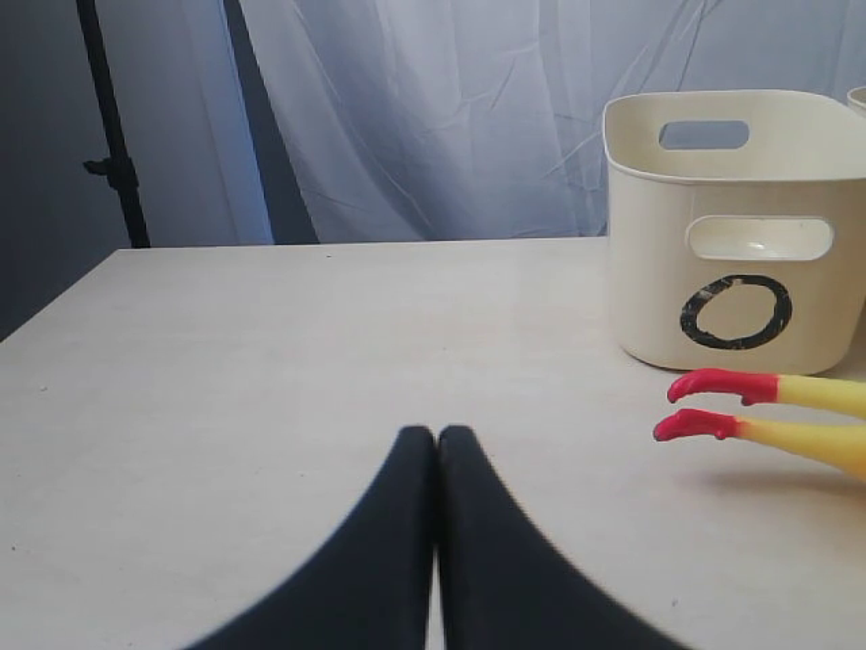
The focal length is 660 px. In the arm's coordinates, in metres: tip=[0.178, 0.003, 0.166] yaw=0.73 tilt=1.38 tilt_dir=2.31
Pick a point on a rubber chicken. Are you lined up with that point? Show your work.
Rubber chicken: pixel (836, 446)
Spot straight below the gripper: below the picture
Error right in the picture: about 0.202 m
Error up in the picture: about 0.171 m
Picture right, in the arm's axes = (cos(yaw), sin(yaw)) = (cos(0.73), sin(0.73)) = (0.745, 0.667)
Picture up, in the arm's axes = (-sin(yaw), cos(yaw)) = (-0.667, 0.745)
Move = error right * picture right + error up * picture up = 0.202 * (0.745, 0.667) + 0.171 * (-0.667, 0.745) = (0.036, 0.262) m
Target = tip + move = (0.178, 0.003) + (0.036, 0.262) = (0.214, 0.265) m
Distance to move = sqrt(0.036^2 + 0.262^2) = 0.264 m
Lined up (within 0.02 m)? 0.264 >= 0.02, so no
